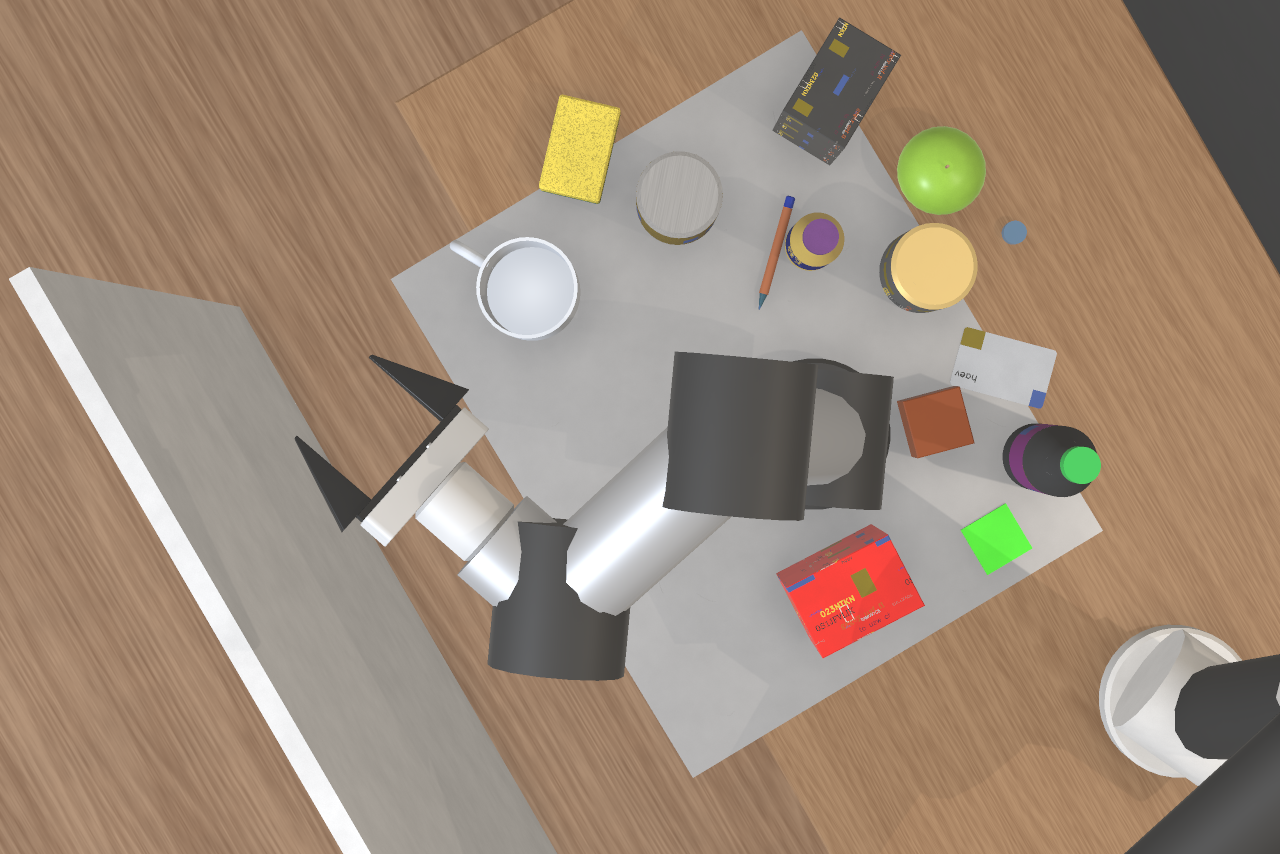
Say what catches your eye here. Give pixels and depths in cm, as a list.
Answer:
- block (935, 422): 214.6 cm
- can (928, 268): 208.5 cm

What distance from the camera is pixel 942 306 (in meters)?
2.09

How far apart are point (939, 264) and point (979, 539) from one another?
0.27m

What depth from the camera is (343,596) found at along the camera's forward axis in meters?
2.64

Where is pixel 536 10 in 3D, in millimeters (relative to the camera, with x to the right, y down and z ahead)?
(-131, -527, 3103)

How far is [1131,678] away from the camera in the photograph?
7.017 ft

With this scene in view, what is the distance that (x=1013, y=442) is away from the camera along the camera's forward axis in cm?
215.5

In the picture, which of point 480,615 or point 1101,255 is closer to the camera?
point 1101,255

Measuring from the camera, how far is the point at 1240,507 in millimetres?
2200

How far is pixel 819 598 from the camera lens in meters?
2.05

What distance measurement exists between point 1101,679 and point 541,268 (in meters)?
0.62

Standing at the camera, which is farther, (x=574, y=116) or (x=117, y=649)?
(x=117, y=649)

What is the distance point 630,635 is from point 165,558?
1.09 m

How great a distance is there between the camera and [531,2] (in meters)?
3.10

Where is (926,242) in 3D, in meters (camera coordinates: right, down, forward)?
(0.244, -0.157, 2.085)

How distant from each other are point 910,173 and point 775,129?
12.9 centimetres

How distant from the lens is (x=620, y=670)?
5.972ft

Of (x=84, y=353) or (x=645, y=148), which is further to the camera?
(x=645, y=148)
